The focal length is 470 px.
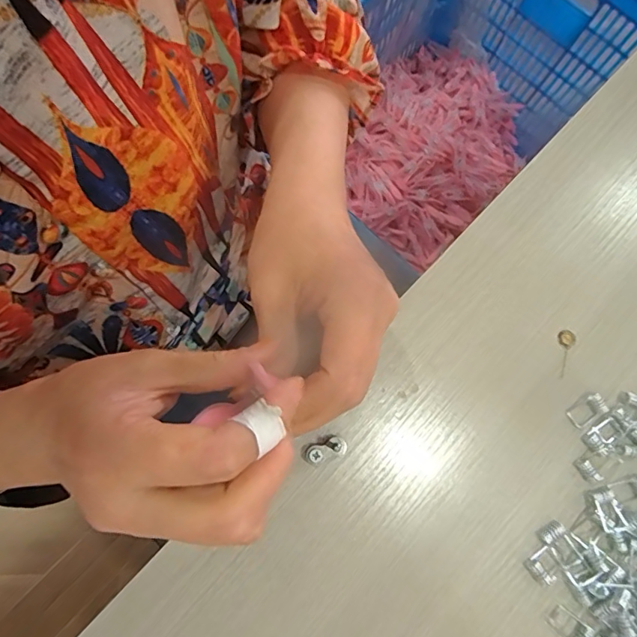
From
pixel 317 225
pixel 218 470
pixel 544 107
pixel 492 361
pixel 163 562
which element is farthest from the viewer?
pixel 544 107

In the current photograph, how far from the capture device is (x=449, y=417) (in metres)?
0.287

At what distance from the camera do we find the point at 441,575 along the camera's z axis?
27.2 centimetres

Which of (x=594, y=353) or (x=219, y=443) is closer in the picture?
(x=219, y=443)

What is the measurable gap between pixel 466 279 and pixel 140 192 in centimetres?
20.4

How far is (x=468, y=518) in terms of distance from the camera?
0.278m

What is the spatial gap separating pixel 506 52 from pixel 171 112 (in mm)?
1033

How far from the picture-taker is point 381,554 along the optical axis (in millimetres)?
273

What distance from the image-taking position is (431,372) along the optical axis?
11.52 inches

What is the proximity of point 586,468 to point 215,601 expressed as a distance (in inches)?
9.07

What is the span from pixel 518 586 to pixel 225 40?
13.92 inches

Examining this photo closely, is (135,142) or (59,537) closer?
(135,142)

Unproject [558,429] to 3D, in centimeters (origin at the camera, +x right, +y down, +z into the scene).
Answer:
(14.8, 6.9, 28.9)

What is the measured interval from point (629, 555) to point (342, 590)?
16.8 centimetres

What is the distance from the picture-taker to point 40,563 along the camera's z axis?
91.6cm

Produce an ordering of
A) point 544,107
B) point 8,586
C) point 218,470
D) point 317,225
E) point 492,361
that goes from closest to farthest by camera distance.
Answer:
point 218,470 < point 317,225 < point 492,361 < point 8,586 < point 544,107

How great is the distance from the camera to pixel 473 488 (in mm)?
281

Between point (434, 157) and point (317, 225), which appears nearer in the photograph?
point (317, 225)

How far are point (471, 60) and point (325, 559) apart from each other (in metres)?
1.112

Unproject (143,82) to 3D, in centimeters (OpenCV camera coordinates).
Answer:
(-8.2, -11.1, 22.1)

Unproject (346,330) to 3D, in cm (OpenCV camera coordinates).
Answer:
(1.2, 0.5, 19.3)

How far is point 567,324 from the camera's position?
0.303 m

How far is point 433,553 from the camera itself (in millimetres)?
274
